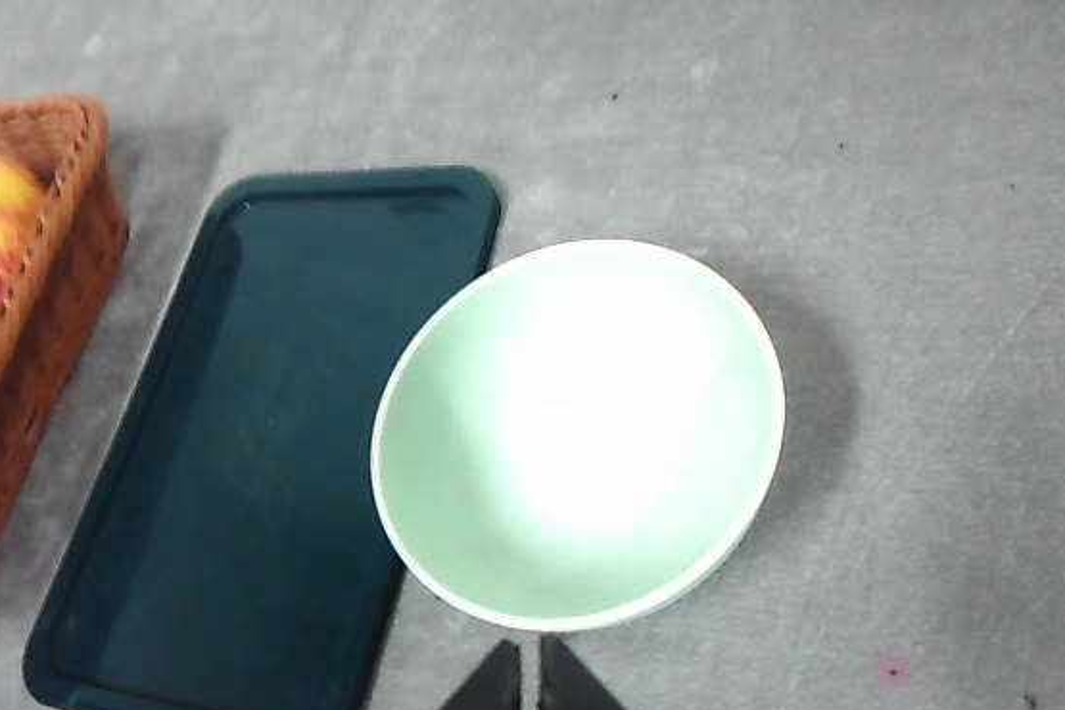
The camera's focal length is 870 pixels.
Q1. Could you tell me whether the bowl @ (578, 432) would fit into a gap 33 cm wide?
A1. Yes.

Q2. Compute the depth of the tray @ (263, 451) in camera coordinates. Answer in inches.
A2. 14.9 in.

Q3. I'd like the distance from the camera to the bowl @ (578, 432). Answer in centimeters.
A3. 34.1 cm.

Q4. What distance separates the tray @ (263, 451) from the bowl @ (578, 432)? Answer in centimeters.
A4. 14.1 cm.

